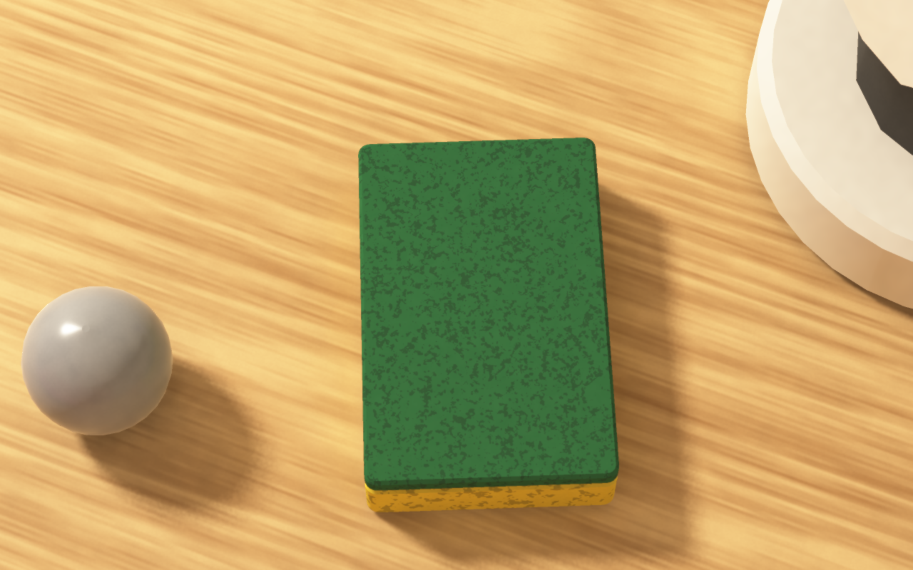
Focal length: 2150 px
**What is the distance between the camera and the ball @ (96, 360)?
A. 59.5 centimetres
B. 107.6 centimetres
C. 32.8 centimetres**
A

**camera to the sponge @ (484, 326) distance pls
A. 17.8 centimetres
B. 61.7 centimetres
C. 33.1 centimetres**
B

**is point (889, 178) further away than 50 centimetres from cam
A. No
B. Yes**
B

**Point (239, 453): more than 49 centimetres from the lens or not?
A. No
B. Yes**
B

